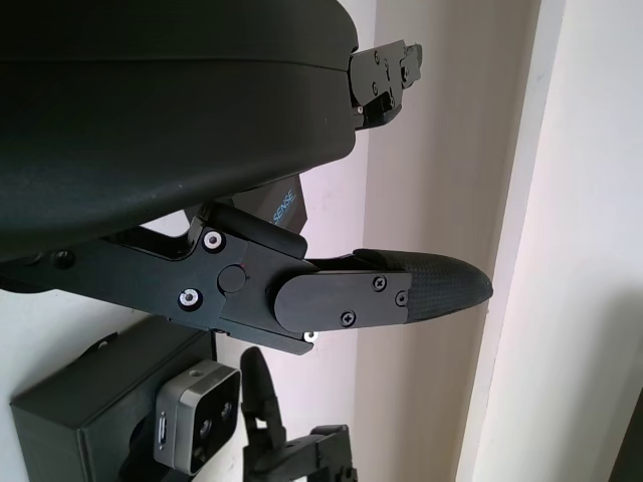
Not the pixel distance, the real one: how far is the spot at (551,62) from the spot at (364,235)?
The actual distance between the spot at (551,62) and the spot at (364,235) is close to 300 mm.
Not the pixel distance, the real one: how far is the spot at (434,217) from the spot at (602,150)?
The actual distance between the spot at (434,217) and the spot at (602,150) is close to 209 mm.
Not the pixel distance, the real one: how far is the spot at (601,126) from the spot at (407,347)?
The actual distance between the spot at (601,126) and the spot at (407,347) is close to 384 mm.
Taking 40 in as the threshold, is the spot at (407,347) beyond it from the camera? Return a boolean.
false
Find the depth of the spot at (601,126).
The spot at (601,126) sits 459 mm from the camera.
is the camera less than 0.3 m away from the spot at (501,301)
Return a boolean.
false
